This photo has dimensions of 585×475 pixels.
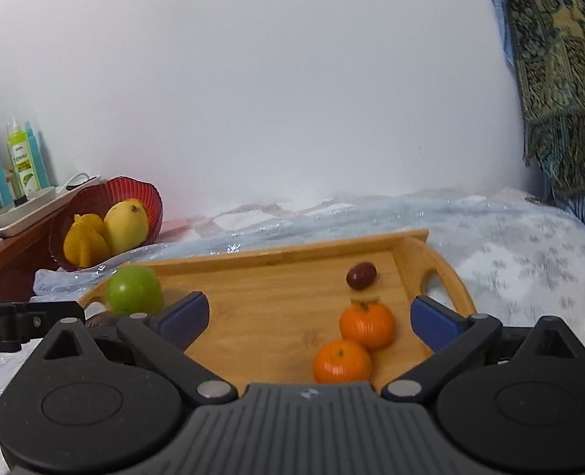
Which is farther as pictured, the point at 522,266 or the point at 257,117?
the point at 257,117

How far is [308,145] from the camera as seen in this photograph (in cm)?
60.9

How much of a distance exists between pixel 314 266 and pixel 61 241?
0.431m

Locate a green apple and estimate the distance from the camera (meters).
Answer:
[134, 290], 0.280 meters

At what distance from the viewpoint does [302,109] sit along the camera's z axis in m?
0.580

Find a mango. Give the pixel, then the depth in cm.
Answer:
[125, 225], 43.3 cm

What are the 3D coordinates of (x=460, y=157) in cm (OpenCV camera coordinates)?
(33.5, -15.8, 57.9)

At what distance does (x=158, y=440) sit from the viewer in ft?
0.143

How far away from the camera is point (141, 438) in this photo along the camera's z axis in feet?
0.140

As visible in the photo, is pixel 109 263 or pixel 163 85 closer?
pixel 109 263

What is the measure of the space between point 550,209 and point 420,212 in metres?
0.215

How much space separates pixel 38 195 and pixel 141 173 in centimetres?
24.8

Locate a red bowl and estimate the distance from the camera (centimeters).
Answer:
(139, 192), 54.4 centimeters

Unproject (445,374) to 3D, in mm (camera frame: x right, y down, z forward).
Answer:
(33, 31, 61)

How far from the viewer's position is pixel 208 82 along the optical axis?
574 millimetres

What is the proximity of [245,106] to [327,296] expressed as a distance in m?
0.441

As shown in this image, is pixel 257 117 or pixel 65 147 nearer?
pixel 257 117

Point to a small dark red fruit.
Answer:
(361, 275)

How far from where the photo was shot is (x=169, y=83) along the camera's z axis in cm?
58.0

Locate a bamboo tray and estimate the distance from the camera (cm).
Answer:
[271, 257], 36.2 cm

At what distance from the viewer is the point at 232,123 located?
60.7 centimetres

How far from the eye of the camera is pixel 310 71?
0.546 metres
